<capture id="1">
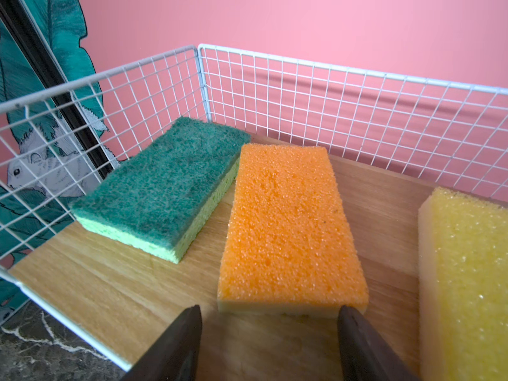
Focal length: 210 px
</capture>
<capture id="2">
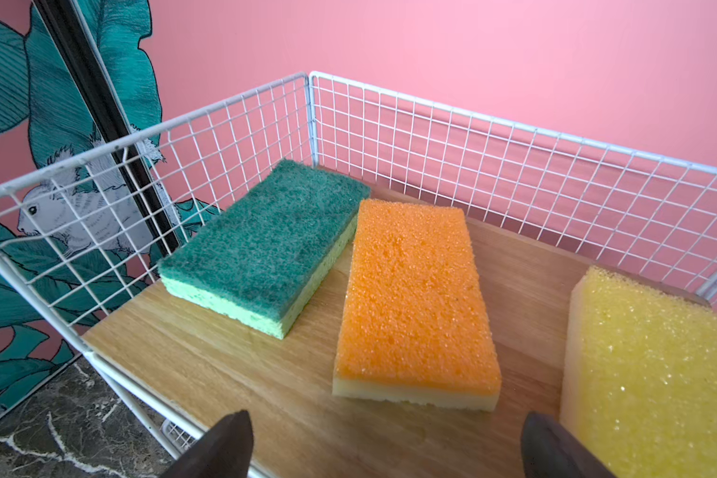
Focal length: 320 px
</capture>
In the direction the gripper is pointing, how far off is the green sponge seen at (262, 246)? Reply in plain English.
Still 9.1 centimeters.

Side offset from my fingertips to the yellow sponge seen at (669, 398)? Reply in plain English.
That's 11.2 centimeters to the right.

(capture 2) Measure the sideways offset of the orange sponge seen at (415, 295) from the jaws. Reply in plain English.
Something like 1.6 centimeters to the right.

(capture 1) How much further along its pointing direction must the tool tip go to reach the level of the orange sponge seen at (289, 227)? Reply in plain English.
The orange sponge seen at (289, 227): 3.3 centimeters.

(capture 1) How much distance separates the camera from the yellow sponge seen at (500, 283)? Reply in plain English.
Roughly 9.6 centimeters.

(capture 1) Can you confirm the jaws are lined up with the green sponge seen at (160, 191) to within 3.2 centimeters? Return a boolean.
False

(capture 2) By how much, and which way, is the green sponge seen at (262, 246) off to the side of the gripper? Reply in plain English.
Approximately 6.3 centimeters to the left.

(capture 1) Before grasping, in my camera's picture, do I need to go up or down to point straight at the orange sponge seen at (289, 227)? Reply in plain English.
Up, as the camera sees it.

